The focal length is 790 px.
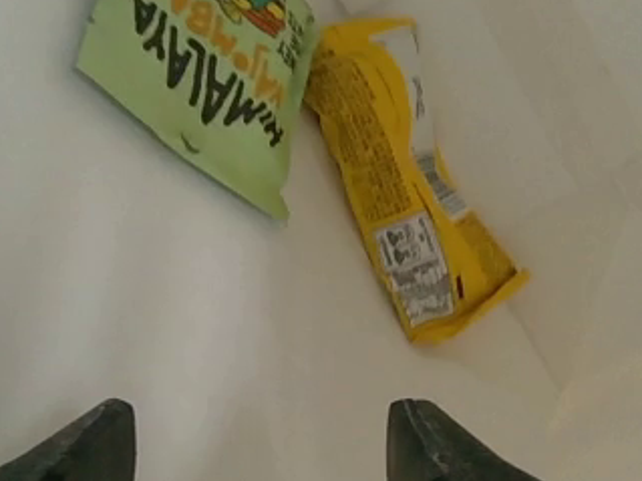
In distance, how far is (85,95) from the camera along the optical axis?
0.740 feet

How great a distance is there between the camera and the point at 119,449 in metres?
0.130

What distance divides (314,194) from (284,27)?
58 millimetres

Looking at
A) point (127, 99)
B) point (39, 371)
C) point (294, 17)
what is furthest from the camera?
point (294, 17)

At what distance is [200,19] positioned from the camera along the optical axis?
0.255 meters

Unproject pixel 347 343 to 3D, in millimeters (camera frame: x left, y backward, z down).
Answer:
(-9, -274, 36)

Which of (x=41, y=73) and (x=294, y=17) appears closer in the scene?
(x=41, y=73)

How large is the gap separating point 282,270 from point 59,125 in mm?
85

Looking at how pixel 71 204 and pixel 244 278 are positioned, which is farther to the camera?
pixel 244 278

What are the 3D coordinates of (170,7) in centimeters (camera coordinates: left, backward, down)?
(4.6, -24.9, -7.1)

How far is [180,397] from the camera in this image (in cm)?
21.9

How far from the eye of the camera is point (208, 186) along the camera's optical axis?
0.818 feet

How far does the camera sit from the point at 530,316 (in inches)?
14.31

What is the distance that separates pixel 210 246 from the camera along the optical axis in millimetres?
243

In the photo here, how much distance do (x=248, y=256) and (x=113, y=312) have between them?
55 mm

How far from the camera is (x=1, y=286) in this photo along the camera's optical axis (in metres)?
0.191

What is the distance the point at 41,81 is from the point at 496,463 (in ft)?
0.545
